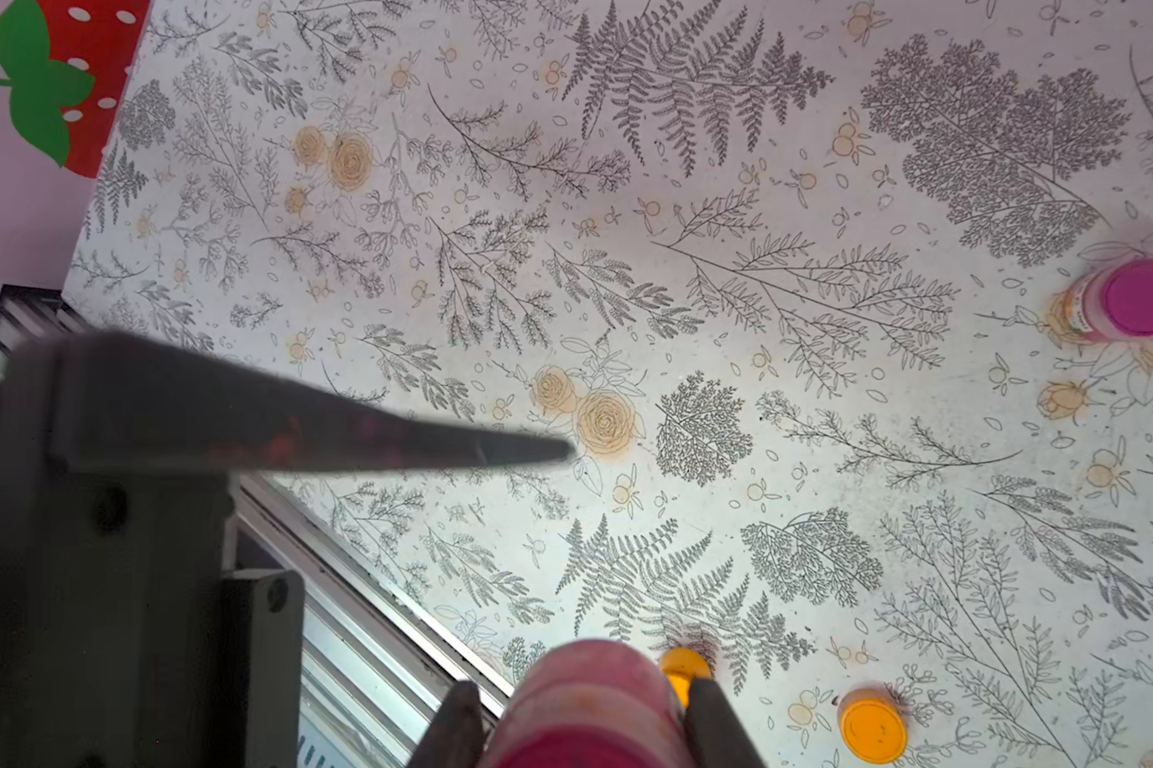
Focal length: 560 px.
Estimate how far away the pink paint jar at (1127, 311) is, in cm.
23.6
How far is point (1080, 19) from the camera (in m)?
0.280
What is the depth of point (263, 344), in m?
0.448
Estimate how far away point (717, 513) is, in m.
0.340
